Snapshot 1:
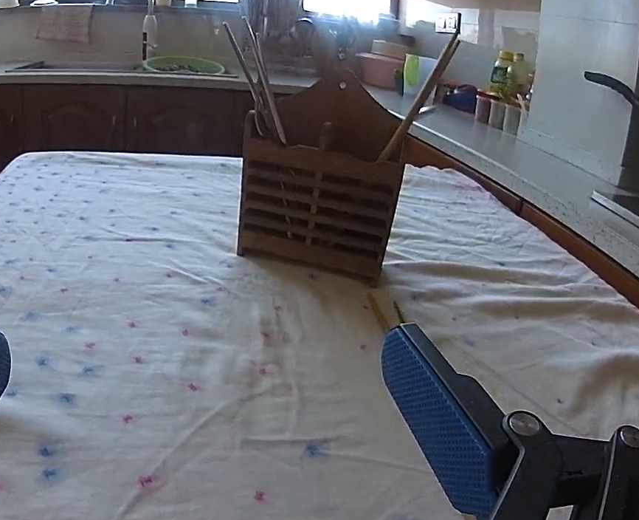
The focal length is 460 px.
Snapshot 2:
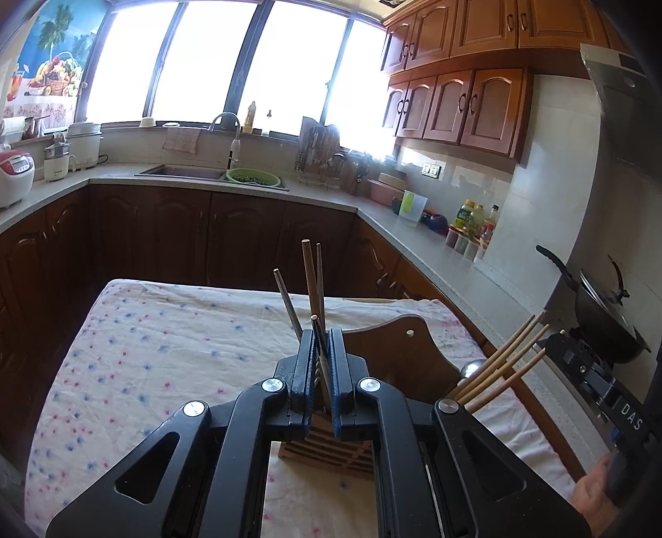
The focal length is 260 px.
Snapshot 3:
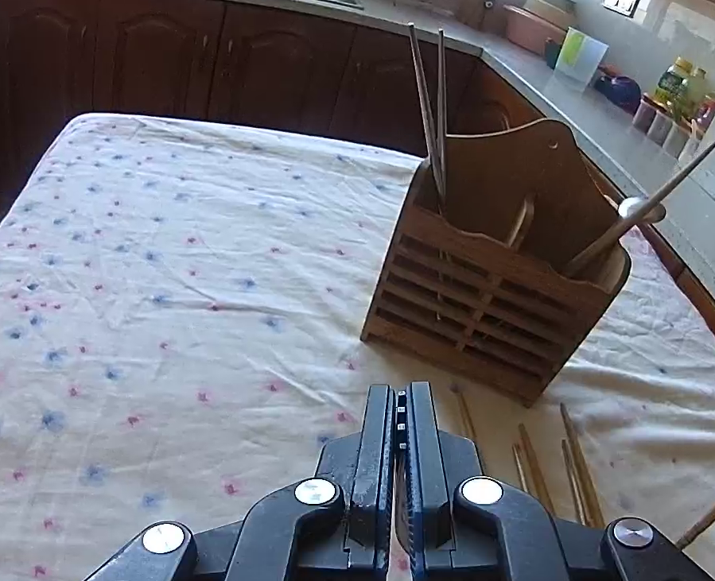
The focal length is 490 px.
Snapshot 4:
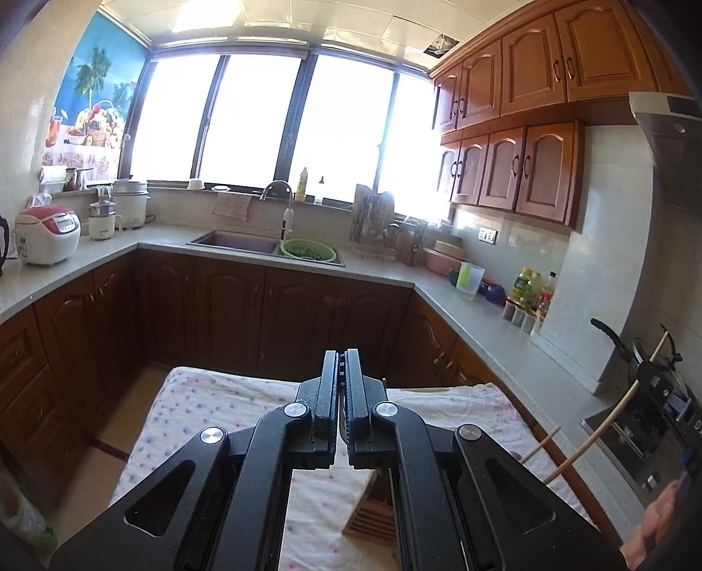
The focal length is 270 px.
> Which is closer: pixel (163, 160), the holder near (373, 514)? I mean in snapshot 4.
holder near (373, 514)
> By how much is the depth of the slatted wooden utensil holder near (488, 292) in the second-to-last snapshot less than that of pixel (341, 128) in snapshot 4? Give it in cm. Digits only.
138.6
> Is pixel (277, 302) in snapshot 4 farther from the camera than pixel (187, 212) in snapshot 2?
Yes.
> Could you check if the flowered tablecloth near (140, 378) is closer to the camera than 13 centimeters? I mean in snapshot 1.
No.
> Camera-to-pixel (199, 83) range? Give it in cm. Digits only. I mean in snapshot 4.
140.4
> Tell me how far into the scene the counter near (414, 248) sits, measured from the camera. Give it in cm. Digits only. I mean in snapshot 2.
85.5
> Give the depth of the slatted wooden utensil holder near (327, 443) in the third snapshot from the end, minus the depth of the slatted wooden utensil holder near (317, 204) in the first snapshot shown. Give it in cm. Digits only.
-21.9
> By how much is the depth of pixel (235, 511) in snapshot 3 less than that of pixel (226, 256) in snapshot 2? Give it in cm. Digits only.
98.8
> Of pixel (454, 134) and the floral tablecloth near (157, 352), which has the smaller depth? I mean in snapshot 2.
floral tablecloth near (157, 352)
